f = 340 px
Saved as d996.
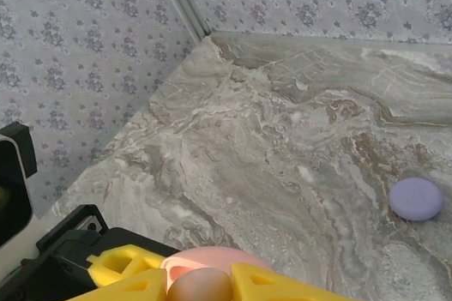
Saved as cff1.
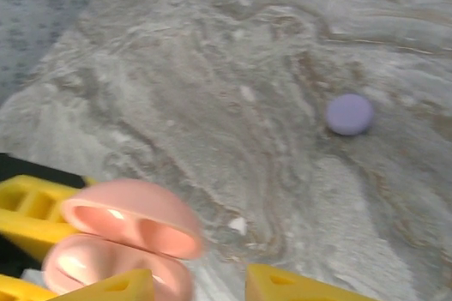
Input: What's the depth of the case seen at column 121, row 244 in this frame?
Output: about 0.110 m
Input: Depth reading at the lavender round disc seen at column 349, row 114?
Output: about 0.370 m
